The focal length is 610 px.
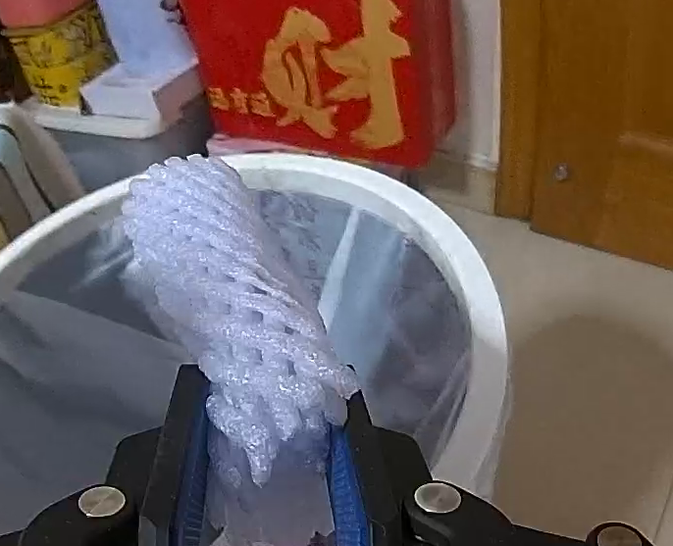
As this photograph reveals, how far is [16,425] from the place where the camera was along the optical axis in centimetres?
23.9

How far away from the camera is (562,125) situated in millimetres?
820

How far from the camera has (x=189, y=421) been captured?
9.4cm

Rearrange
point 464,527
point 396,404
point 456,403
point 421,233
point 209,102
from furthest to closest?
point 209,102 → point 396,404 → point 421,233 → point 456,403 → point 464,527

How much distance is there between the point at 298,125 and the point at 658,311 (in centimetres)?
62.8

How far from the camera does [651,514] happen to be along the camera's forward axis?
614 millimetres

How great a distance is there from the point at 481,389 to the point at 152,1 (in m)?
0.912

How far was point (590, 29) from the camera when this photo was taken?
70.2 cm

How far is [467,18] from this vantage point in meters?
0.820

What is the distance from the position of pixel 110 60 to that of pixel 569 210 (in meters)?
0.864

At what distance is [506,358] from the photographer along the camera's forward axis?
7.33 inches

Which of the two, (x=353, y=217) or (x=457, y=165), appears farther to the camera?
(x=457, y=165)

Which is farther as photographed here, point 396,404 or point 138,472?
point 396,404

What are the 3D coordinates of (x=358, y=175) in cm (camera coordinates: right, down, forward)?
(1.0, -4.3, 27.0)

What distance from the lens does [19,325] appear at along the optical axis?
10.31 inches

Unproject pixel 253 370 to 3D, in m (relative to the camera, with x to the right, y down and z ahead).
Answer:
(-0.014, 0.016, 0.099)

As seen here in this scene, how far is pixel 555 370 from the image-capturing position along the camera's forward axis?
0.787 meters

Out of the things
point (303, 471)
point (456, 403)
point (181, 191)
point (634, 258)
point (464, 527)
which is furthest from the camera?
point (634, 258)

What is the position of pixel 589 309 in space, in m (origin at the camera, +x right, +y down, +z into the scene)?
(0.380, 0.057, 0.852)

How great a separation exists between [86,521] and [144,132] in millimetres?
937

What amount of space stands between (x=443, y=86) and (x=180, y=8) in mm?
450

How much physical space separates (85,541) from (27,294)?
23.5cm

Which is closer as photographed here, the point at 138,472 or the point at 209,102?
the point at 138,472
